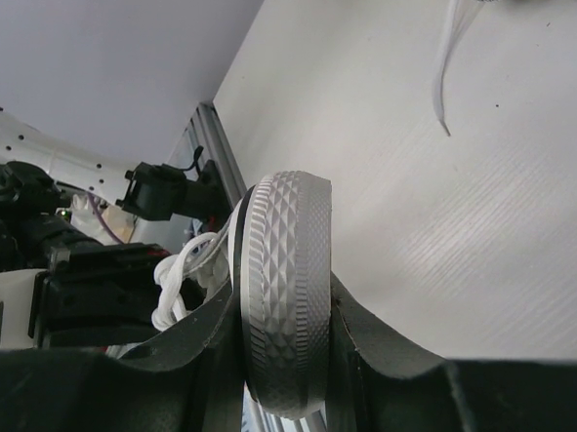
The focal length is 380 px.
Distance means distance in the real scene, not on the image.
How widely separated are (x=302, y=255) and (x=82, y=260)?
0.23 metres

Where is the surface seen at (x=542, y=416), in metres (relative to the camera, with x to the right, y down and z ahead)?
(0.020, 0.016, 0.029)

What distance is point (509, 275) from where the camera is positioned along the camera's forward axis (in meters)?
0.26

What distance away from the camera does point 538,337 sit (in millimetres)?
240

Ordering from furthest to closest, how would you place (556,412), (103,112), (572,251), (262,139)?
(103,112), (262,139), (572,251), (556,412)

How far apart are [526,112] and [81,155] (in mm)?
535

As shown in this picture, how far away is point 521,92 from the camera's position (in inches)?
11.21

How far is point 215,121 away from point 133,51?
200 mm

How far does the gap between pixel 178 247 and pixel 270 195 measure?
28.16 inches

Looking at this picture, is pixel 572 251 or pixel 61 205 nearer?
pixel 572 251

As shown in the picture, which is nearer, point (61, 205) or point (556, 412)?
point (556, 412)

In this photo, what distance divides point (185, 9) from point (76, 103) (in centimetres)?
29.1

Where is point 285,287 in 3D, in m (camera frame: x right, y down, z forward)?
(-0.001, 0.018, 0.099)

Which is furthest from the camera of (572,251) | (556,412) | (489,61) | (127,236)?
(127,236)

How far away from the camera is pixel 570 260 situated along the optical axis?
23.5 centimetres

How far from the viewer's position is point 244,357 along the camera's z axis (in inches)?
4.05

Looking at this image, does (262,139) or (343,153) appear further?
(262,139)

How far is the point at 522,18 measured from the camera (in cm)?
29.7

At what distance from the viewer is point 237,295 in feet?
0.35

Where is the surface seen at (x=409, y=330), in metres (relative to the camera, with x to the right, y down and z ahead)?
(0.102, 0.096, 0.316)

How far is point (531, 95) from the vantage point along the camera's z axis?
278mm

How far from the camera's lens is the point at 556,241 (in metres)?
0.24

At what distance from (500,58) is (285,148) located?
0.29 m
